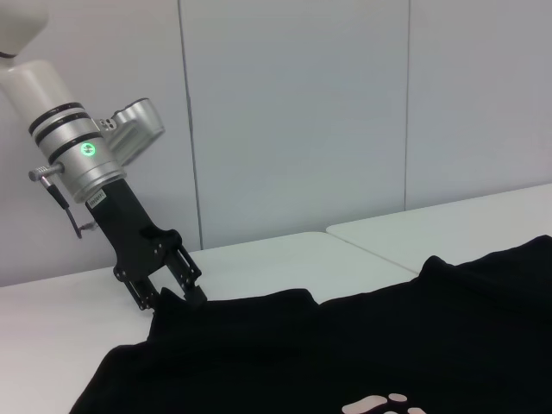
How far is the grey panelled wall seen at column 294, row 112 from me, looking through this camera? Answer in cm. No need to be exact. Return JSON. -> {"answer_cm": 84}
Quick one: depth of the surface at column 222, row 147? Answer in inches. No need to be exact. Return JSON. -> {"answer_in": 32}
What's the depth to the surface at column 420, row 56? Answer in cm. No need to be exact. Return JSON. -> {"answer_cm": 91}
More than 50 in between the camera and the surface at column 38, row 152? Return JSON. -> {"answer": false}
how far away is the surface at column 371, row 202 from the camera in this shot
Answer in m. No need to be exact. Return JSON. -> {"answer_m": 0.95}
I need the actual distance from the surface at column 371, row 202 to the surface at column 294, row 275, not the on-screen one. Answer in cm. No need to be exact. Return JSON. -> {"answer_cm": 33}
